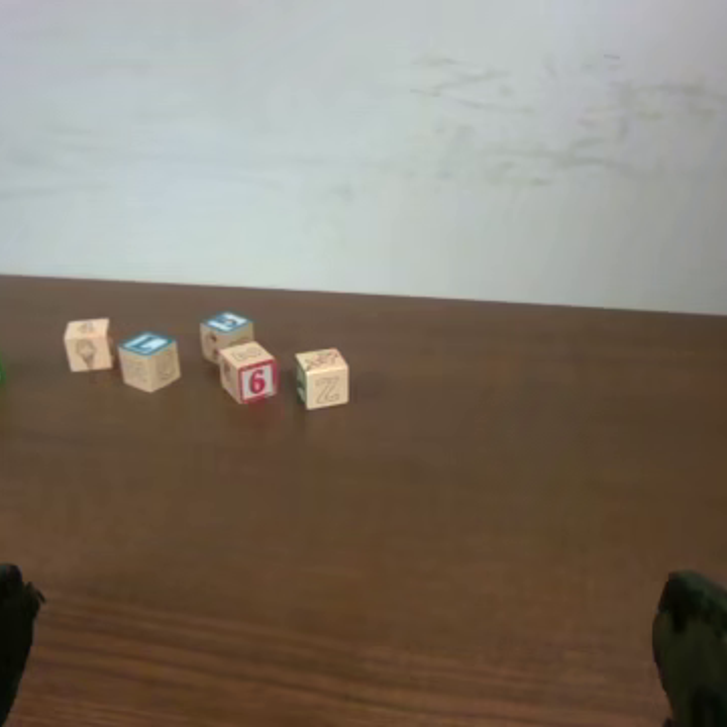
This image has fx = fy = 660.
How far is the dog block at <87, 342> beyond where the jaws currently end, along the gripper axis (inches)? 14.8 in
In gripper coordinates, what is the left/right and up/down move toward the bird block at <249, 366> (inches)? 2.5 in left and 4.7 in down
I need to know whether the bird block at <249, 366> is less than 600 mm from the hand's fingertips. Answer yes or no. yes
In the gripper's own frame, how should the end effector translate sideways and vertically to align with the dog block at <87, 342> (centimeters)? 19.0 cm left and 11.9 cm down
